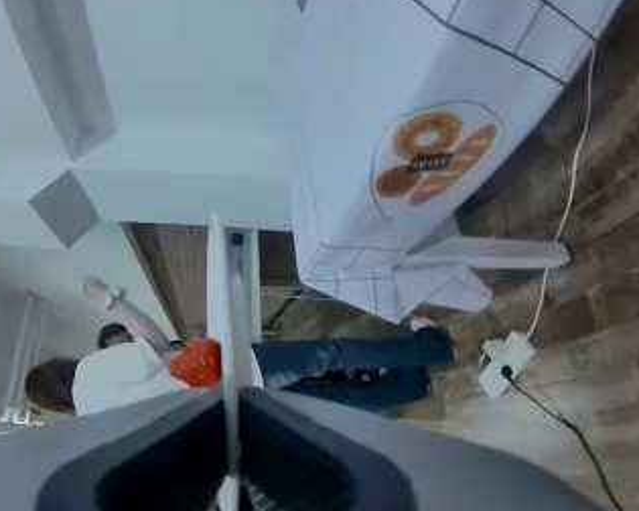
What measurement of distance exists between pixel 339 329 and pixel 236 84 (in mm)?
1619

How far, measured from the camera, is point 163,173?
3.147 feet

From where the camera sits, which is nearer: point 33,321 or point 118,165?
point 118,165

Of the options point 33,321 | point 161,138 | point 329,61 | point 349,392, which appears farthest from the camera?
point 33,321

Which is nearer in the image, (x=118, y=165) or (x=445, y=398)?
(x=118, y=165)

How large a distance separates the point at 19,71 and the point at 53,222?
649mm

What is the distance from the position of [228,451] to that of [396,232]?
398mm

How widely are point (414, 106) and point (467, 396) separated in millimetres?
1145

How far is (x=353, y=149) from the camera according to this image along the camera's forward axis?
355 mm

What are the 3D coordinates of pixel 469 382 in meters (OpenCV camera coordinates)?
(0.556, 0.455, 1.089)

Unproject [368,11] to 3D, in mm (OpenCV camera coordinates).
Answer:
(68, -263, 287)

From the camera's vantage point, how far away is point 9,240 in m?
0.929

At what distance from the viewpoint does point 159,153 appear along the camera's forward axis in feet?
2.955

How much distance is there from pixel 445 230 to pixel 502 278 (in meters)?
0.436

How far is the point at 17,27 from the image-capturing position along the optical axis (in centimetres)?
37.8

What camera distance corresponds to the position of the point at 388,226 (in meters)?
0.435

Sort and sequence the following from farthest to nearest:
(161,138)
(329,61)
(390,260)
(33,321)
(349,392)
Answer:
(33,321) > (349,392) > (161,138) > (390,260) > (329,61)

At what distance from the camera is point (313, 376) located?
3.709 feet

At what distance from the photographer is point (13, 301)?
2.153 metres

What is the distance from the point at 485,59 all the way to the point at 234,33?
0.649 m

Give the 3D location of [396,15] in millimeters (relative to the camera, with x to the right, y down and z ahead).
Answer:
(87, -226, 253)

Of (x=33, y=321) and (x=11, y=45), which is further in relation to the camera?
(x=33, y=321)

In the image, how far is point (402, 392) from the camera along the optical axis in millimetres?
1243
